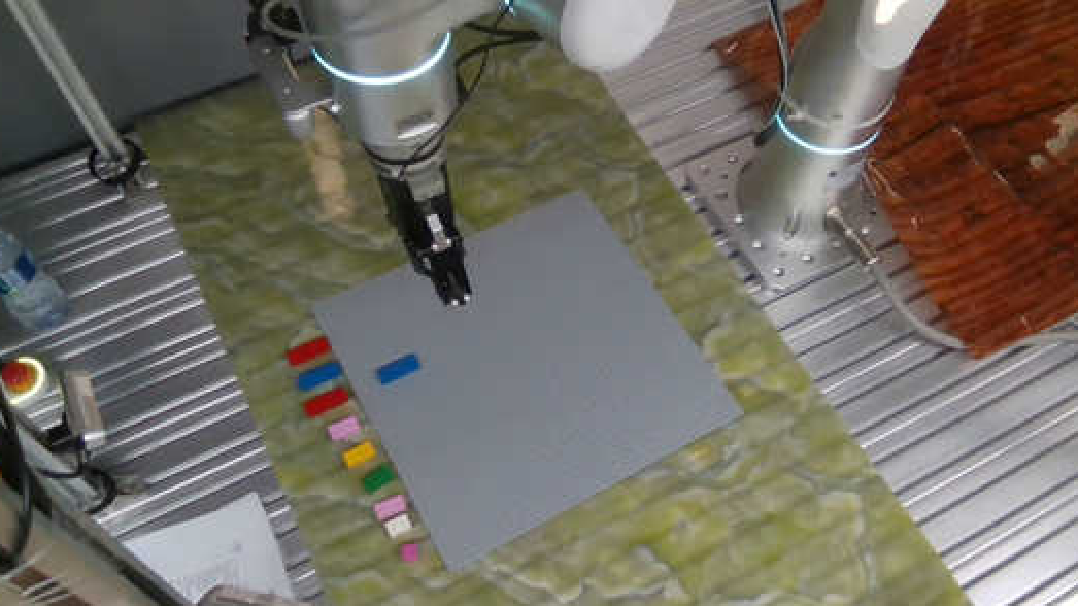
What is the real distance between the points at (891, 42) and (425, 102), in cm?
49.1
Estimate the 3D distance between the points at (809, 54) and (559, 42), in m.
0.452
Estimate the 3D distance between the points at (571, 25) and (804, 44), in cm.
47.0
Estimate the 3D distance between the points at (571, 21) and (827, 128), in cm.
51.5
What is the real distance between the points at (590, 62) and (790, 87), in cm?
47.5
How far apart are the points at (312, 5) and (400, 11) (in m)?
0.059
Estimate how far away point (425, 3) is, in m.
0.638
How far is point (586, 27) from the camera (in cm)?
61.6
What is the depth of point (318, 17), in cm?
63.7
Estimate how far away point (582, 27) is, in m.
0.616
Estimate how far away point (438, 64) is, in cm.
71.1
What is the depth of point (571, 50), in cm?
63.8
